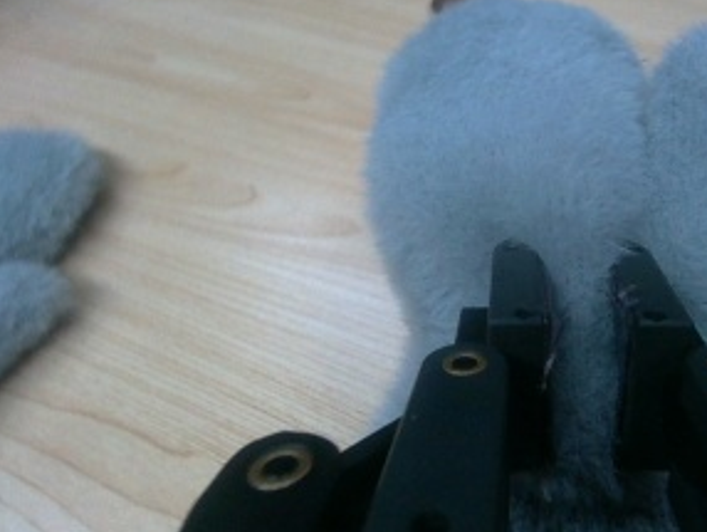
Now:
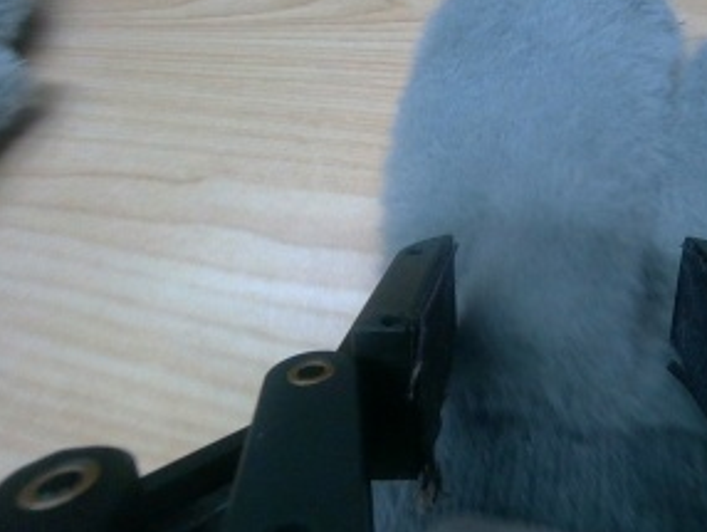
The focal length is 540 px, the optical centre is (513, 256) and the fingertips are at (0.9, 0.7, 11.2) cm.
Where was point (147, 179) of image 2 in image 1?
[141, 438]
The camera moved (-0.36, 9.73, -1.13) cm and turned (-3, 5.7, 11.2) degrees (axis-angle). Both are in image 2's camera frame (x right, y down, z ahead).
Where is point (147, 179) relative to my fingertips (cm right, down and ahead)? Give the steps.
Match in image 1: (141, 438)
Lens distortion: small
With the camera's turn undone = (141, 438) rotated by (3, -5.7, -11.2) degrees = (108, 497)
Parallax in y = 497 - 179 = 318 px
Pixels from centre = 497 - 256 = 241 px
Depth = (focal length · move down - pixels from centre · move ahead) / parallax = (540 · 9.73 - 241 · (-1.13)) / 318 = (5254.2 - (-272.33)) / 318 = 5526.53 / 318 = 17.4 cm
Right of the camera = (x - centre x) · depth / focal length = (147 - 513) · 17.4 / 540 = -11.8 cm
Down from the camera = (y - centre y) · depth / focal length = (179 - 256) · 17.4 / 540 = -2.5 cm
From the fingertips = (right, down, depth) - fingertips = (-11.8, -2.5, 17.4) - (0.9, 0.7, 11.2) = (-12.7, -3.2, 6.2) cm
Would the fingertips close on that exact spot? no
